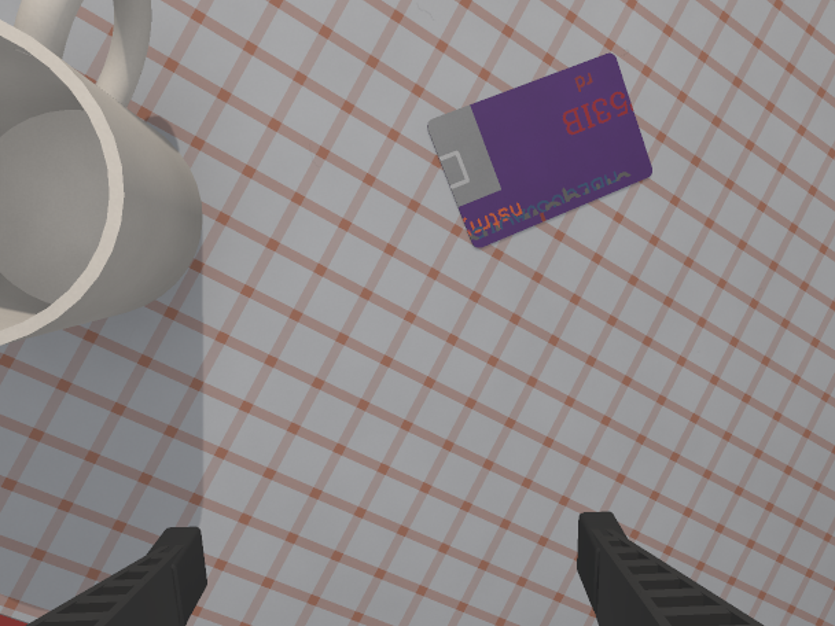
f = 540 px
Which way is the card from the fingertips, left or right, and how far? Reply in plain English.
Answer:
It's 5.6cm to the right.
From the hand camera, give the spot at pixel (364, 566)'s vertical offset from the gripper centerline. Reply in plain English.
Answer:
Moving 6.3cm down aligns it.
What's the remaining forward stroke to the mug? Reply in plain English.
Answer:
The mug: 7.3cm.
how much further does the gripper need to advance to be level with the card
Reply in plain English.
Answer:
Around 10.7cm to go.
